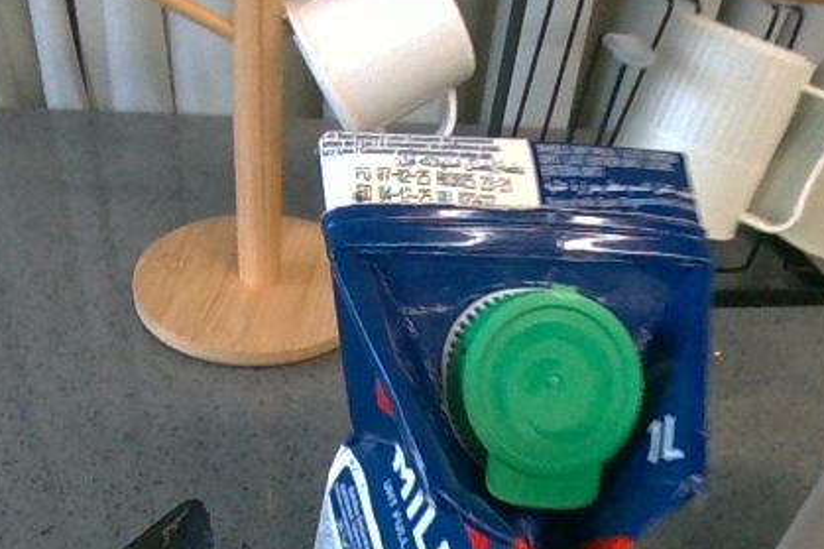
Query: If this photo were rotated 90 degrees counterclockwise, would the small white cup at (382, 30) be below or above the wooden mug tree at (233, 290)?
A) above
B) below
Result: A)
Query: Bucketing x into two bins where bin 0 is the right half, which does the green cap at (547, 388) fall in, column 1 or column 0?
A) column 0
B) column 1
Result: A)
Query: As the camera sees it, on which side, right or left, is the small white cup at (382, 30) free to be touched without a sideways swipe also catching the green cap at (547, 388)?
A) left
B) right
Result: A)
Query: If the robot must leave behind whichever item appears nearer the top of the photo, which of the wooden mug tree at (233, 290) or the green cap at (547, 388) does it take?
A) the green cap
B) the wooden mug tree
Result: A)
